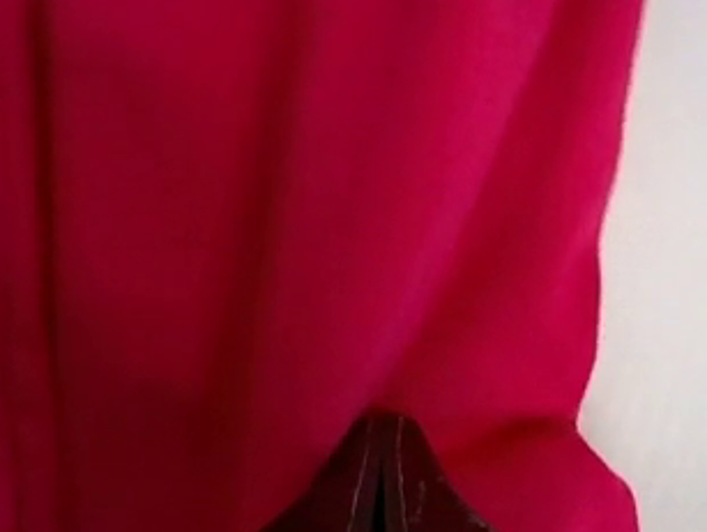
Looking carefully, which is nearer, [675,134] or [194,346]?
[194,346]

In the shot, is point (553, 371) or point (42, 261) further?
point (553, 371)

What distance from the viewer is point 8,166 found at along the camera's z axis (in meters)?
0.14

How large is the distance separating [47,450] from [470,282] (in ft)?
0.24

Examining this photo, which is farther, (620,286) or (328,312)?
(620,286)

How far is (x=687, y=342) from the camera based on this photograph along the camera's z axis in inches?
6.94

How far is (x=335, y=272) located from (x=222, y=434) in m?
0.03

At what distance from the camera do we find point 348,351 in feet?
0.47

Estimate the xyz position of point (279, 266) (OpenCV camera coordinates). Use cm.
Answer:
(-1.2, 0.0, 14.3)

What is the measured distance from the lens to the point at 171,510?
14.5 centimetres

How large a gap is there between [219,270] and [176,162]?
0.059 ft

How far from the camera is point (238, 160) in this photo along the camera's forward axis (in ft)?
0.47

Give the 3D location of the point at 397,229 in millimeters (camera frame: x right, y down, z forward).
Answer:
(7, -6, 146)

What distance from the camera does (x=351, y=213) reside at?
0.14 m

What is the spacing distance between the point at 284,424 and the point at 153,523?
27 millimetres

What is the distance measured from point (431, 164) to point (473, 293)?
24mm

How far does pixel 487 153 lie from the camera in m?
0.15

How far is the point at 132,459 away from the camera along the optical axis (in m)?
0.14

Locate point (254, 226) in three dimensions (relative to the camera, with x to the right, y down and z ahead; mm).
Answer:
(-15, -6, 143)

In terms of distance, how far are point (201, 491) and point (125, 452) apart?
0.01 metres

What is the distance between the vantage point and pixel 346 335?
0.14 metres
